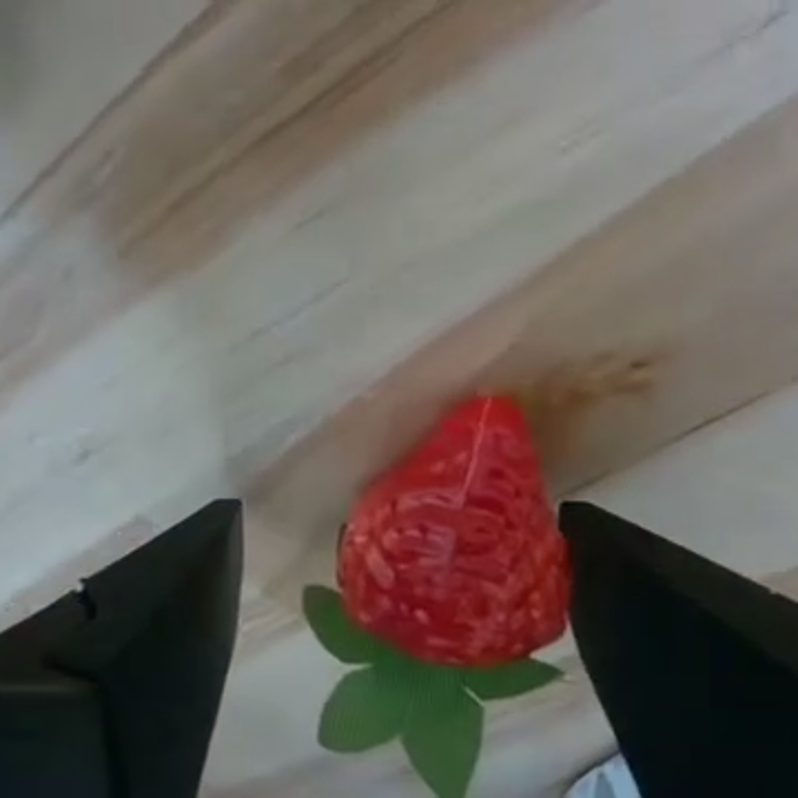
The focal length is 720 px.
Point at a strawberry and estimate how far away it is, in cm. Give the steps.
Position in the image: (451, 575)
Endpoints: (415, 449), (485, 667)
Span in the image = sqrt((485 - 415)^2 + (667 - 449)^2) = 229 px
Physical span: about 2.7 cm
Distance from the camera = focal length * physical span / span in the image = 720 * 2.7 / 229 = 8.5 cm
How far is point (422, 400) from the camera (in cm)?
10.0
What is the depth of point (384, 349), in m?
0.09
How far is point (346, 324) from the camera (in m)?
0.09
